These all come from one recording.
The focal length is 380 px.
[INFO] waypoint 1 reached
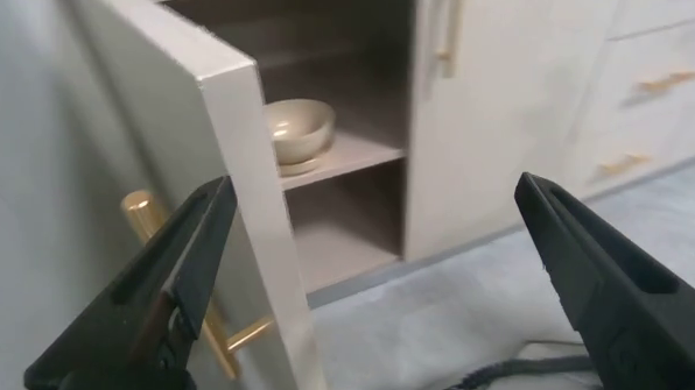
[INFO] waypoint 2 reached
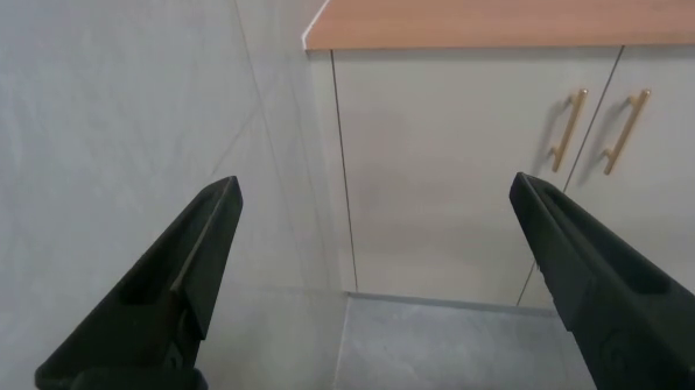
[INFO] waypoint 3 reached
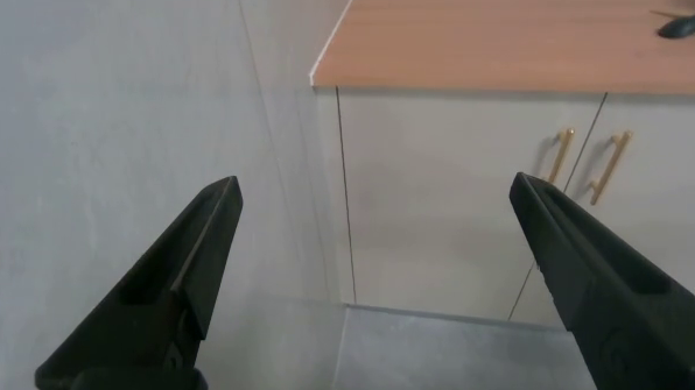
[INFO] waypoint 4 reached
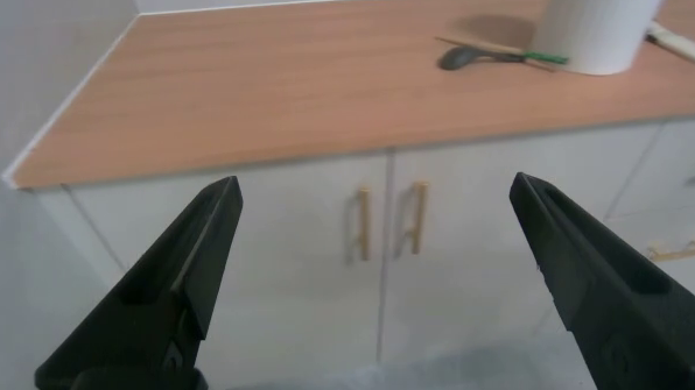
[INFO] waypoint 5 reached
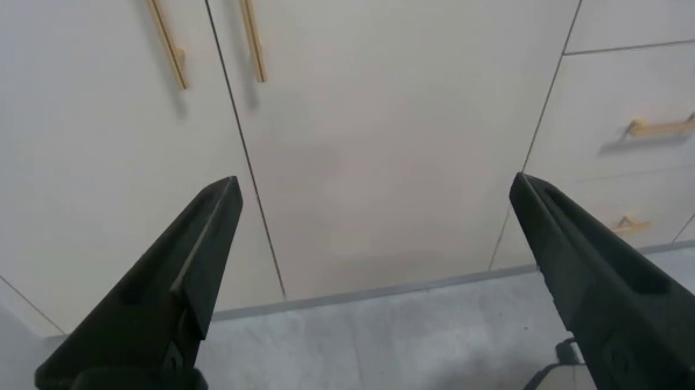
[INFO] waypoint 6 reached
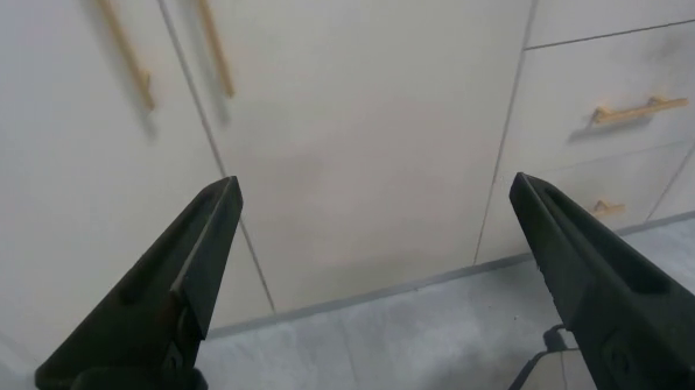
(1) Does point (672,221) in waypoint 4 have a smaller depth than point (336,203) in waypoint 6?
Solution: no
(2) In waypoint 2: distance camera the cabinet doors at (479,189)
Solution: 72.4 centimetres
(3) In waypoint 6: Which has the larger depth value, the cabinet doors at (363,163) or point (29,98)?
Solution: the cabinet doors at (363,163)
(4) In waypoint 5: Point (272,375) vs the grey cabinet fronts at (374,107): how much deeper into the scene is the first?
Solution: 26.1 centimetres
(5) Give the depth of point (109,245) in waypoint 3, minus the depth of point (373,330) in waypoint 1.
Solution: -65.7 centimetres
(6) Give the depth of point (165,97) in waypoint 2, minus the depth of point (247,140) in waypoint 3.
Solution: -13.0 centimetres
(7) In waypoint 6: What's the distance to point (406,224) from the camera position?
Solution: 64.4 centimetres
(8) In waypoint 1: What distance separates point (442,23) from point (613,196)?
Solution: 96.2 centimetres
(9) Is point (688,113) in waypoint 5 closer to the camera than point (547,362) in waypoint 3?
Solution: yes
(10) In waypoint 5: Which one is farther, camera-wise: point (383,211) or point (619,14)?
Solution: point (383,211)
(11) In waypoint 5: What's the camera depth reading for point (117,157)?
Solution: 47.7 centimetres
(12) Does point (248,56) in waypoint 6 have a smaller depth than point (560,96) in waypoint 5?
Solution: yes
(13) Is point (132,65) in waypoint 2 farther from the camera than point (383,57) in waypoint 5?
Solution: no
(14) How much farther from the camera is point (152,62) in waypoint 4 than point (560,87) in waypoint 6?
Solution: 13.8 centimetres
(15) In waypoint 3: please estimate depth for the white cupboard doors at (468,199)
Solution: 74.0 centimetres
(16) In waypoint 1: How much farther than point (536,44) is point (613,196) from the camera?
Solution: 51.2 centimetres
